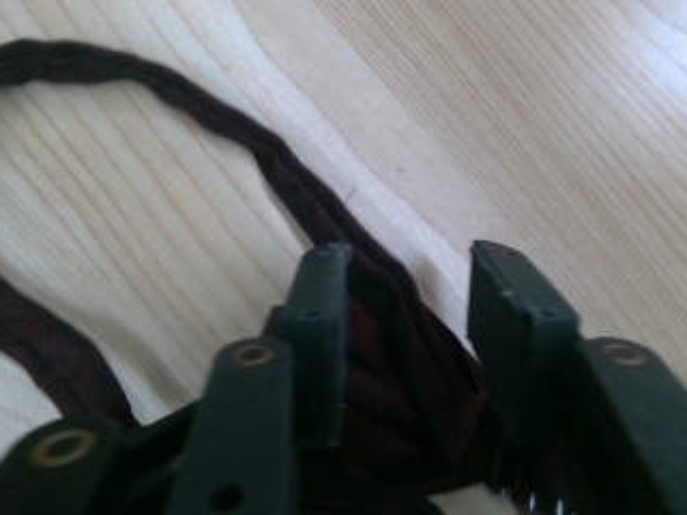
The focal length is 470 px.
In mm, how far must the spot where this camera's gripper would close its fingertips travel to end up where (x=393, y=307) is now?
12

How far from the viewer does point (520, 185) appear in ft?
0.420

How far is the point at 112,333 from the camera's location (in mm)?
116

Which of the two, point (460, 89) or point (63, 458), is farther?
point (460, 89)

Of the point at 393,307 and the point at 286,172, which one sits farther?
the point at 286,172

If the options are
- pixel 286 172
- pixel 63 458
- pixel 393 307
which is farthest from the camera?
pixel 286 172

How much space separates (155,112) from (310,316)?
0.262ft

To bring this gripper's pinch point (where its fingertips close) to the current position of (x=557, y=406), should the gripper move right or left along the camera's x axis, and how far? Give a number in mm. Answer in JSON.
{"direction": "right", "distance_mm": 19}

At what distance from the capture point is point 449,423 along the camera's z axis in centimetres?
9.9

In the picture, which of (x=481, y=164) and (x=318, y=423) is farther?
(x=481, y=164)

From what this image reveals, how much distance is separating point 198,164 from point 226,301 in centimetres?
3.6

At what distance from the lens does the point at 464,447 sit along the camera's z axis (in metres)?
0.099

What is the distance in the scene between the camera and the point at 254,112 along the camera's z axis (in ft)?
0.405

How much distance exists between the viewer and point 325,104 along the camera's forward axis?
125 mm

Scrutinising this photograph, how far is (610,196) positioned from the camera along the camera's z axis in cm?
13.0

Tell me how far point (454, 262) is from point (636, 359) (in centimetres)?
6.3

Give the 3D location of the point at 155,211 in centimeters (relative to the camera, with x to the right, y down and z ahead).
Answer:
(-4.7, -1.2, 11.9)

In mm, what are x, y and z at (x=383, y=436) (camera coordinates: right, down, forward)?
(9, 38, 99)

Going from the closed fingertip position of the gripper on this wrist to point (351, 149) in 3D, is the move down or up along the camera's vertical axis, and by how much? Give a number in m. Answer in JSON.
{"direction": "up", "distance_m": 0.035}

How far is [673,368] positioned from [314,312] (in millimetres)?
115

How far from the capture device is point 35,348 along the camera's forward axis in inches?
4.39

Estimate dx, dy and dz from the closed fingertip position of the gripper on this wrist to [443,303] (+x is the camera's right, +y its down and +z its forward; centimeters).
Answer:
(0.9, 0.5, 0.2)

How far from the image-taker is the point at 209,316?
0.387ft

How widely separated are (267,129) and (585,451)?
10.0 centimetres

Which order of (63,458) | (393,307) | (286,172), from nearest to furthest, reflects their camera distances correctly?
(63,458) < (393,307) < (286,172)

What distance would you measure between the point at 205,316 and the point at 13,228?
1.95 inches

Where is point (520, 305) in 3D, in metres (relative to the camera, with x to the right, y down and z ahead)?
(0.029, 0.008, 0.074)
